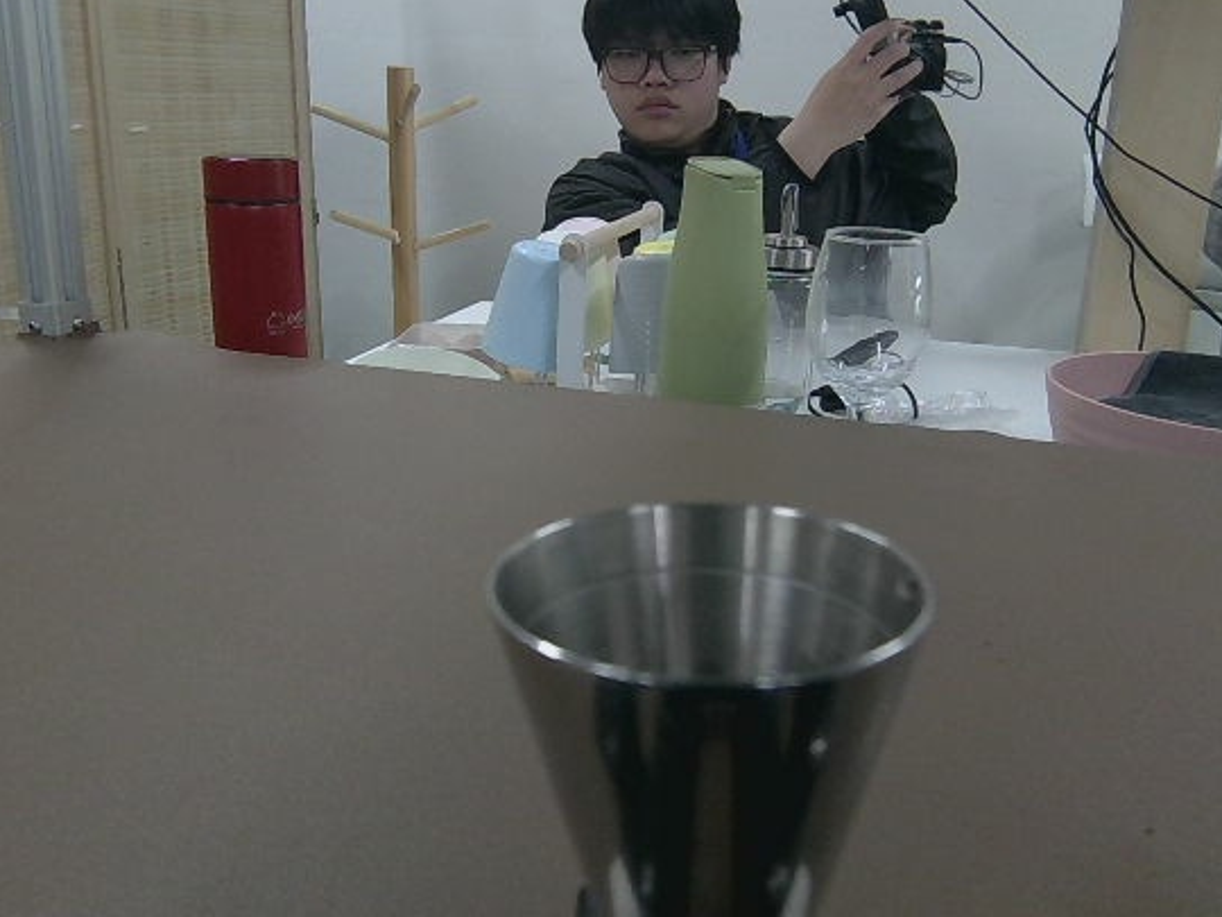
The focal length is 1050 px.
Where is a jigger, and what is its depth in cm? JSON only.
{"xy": [711, 655], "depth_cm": 19.7}
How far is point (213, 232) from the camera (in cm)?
70.6
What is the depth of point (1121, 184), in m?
1.05
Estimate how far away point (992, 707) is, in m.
0.31
